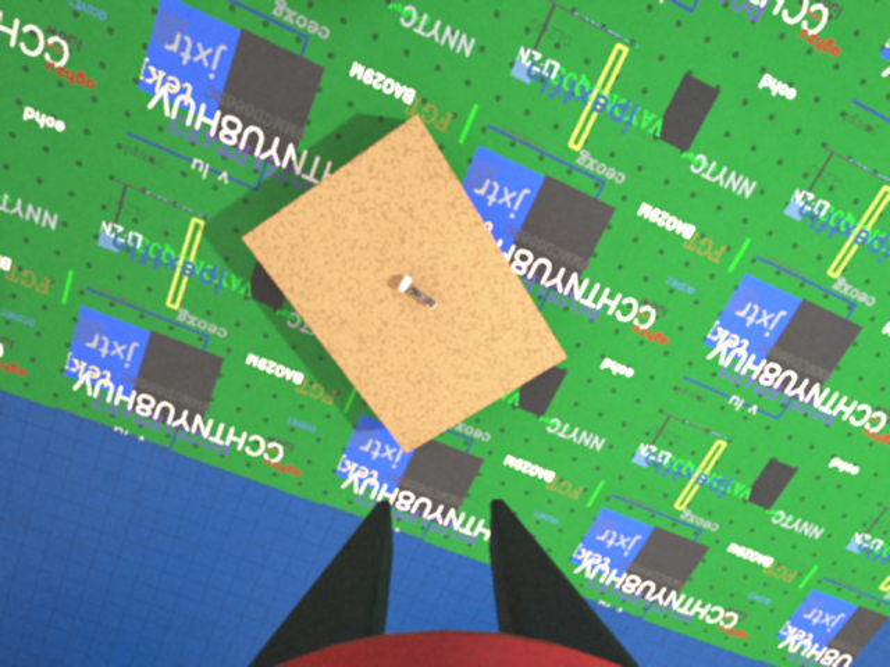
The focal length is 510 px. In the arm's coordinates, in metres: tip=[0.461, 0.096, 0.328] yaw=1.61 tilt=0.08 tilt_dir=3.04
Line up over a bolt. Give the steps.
Bolt: pixel (416, 292)
Going straight down, the gripper lands at: (435, 304)
Offset right in the image ≈ -0.014 m
Offset up in the image ≈ 0.009 m
Image right, in the arm's axes = (cos(yaw), sin(yaw)) = (cos(1.61), sin(1.61)) = (-0.039, 0.999)
Image up, in the arm's axes = (-sin(yaw), cos(yaw)) = (-0.999, -0.039)
Move = offset right × image right + offset up × image up = -0.014 × (-0.039, 0.999) + 0.009 × (-0.999, -0.039) = (-0.008, -0.014) m
New position = tip + move = (0.461, 0.096) + (-0.008, -0.014) = (0.453, 0.082) m
Length of the move = √((-0.008)² + (-0.014)²) = 0.016 m
Lined up before moving (within 0.02 m)? 0.016 < 0.02, so yes
